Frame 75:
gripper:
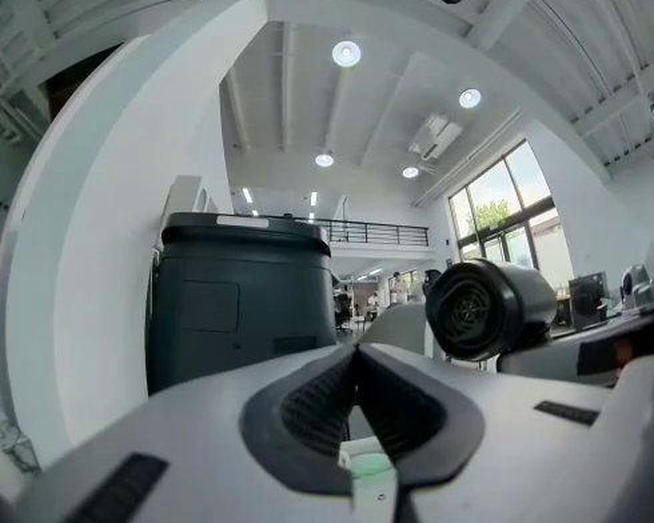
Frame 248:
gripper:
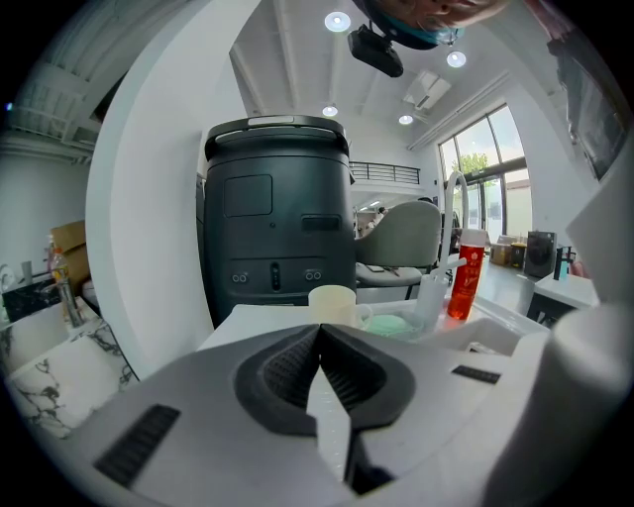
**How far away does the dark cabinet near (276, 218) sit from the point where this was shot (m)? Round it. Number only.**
0.4

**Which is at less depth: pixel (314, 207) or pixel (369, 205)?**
pixel (314, 207)

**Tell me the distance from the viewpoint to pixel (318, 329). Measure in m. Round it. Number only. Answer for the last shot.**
0.1

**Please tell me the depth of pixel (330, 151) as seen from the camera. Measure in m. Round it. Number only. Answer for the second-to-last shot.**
5.2

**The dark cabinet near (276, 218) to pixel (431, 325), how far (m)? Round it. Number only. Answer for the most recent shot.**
0.5

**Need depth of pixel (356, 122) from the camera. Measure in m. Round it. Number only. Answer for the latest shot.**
4.3

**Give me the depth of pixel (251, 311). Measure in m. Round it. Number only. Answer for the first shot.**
0.5

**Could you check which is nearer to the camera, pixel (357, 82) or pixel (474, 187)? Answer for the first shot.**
pixel (357, 82)

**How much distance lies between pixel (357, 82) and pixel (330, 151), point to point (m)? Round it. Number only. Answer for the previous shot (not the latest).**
2.0

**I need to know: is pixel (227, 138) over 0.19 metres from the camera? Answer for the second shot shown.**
yes

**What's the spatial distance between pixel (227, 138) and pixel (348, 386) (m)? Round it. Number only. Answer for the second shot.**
0.6

